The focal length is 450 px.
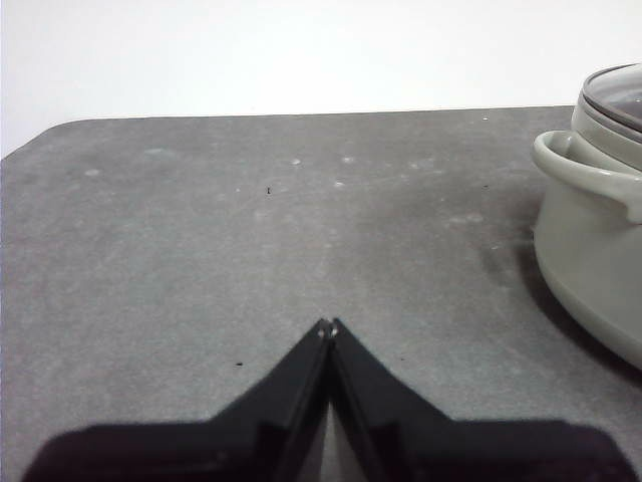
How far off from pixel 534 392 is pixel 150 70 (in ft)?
2.242

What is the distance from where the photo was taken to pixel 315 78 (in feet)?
2.359

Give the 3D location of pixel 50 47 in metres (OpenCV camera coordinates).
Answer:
(-0.414, -0.289, 0.680)

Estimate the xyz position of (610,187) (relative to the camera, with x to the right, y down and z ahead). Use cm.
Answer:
(13.5, -2.6, 22.0)

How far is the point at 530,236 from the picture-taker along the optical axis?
409mm

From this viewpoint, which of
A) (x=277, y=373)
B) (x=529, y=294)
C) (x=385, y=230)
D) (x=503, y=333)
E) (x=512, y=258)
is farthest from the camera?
(x=385, y=230)

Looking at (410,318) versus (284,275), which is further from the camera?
(284,275)

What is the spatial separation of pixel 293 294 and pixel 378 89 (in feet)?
1.621

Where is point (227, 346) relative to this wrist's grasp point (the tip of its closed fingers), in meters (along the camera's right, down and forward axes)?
(-0.066, 0.042, 0.165)

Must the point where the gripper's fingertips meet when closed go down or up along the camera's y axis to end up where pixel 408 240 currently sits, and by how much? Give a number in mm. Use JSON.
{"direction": "up", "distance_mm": 28}

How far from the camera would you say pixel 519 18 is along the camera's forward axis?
2.244ft

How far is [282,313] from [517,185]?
0.316 metres

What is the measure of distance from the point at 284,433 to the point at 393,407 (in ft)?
0.071

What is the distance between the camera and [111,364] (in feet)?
0.942

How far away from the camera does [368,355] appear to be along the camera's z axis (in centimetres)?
10.6

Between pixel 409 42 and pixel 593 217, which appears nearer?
pixel 593 217

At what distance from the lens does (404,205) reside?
46.4cm

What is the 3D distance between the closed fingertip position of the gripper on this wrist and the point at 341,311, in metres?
0.195

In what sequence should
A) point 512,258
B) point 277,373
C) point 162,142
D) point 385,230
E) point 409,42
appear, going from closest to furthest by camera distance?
point 277,373
point 512,258
point 385,230
point 162,142
point 409,42

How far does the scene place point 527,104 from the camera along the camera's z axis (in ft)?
2.479

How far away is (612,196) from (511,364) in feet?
0.387

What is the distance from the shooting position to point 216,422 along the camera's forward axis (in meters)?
0.079

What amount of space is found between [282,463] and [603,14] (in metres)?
0.834

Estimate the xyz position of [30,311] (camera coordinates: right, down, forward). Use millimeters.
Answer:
(-215, 51, 331)

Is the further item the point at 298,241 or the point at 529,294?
the point at 298,241

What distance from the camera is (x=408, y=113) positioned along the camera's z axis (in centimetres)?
72.9

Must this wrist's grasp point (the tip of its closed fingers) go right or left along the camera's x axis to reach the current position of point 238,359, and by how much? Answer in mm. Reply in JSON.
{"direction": "left", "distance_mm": 57}
